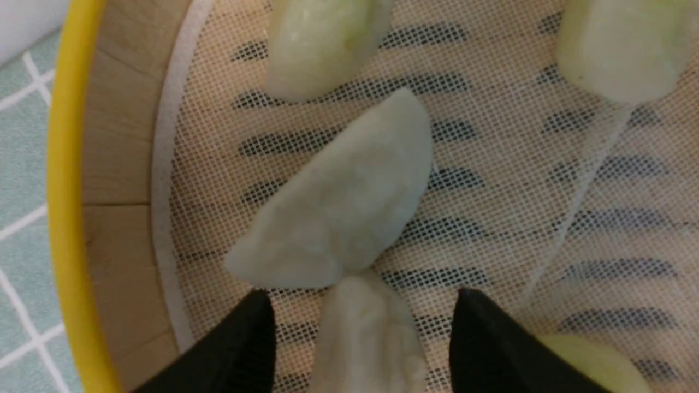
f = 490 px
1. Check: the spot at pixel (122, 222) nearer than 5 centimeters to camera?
No.
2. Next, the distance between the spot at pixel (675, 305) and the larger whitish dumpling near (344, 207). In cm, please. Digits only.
9.0
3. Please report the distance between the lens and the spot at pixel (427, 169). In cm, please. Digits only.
12.2
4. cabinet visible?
No.
